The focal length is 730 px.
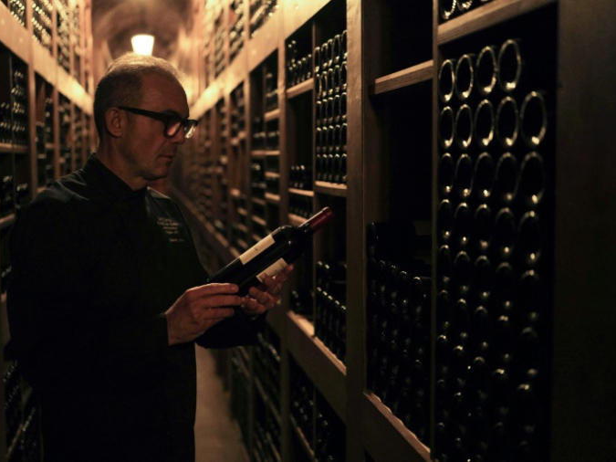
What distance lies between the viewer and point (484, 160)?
5.35 ft

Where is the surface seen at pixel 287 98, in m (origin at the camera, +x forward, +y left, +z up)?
(3.97, 0.11, 0.73)

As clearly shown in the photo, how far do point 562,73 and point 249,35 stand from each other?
4.34 m

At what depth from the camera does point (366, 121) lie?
2522mm

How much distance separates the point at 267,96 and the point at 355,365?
9.01 ft

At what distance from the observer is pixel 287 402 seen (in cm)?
405

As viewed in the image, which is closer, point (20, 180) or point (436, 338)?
point (436, 338)

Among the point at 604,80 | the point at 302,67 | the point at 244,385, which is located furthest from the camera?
the point at 244,385

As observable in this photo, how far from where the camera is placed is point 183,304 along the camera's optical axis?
210 centimetres

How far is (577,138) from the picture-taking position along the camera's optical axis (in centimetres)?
127

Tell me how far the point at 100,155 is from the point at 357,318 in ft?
3.46

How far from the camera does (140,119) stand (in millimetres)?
2321

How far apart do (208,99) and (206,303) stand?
761cm

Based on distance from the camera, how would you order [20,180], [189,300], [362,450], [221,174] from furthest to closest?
1. [221,174]
2. [20,180]
3. [362,450]
4. [189,300]

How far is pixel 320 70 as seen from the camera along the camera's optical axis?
319 centimetres

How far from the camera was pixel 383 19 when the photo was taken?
252 cm

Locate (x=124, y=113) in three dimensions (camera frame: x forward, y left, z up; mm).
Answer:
(2326, 591, 378)

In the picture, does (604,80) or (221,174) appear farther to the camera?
(221,174)

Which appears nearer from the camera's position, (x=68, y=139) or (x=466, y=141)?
(x=466, y=141)

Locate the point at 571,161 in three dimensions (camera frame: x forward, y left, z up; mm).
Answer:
(1282, -463, 123)

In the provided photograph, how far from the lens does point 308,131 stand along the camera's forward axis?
4106 mm

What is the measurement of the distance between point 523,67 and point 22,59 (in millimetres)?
4166

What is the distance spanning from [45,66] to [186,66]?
10.1m
